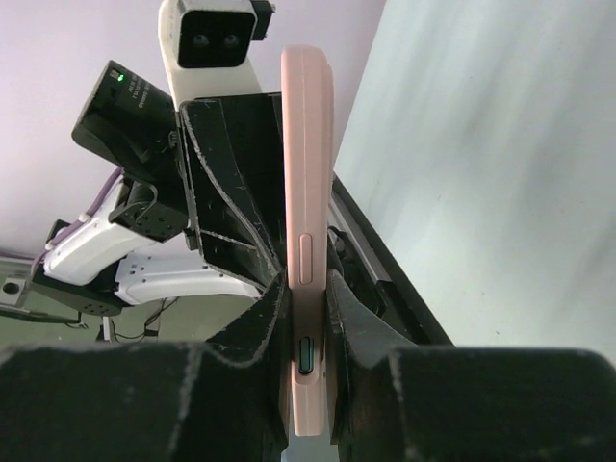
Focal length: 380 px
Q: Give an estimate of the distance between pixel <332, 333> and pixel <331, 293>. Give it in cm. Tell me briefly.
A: Looks like 2.8 centimetres.
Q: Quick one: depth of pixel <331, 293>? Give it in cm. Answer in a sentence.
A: The depth is 11.5 centimetres.
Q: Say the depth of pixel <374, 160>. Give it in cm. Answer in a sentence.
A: It's 56.2 centimetres away.
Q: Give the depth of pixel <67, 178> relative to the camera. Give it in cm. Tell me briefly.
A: Looks like 70.8 centimetres.
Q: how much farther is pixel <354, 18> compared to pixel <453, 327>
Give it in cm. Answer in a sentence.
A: It's 32.3 centimetres deeper.
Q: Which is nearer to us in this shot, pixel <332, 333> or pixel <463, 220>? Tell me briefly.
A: Closer: pixel <332, 333>
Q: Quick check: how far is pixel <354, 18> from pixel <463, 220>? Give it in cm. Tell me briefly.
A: Roughly 48.8 centimetres in a straight line.
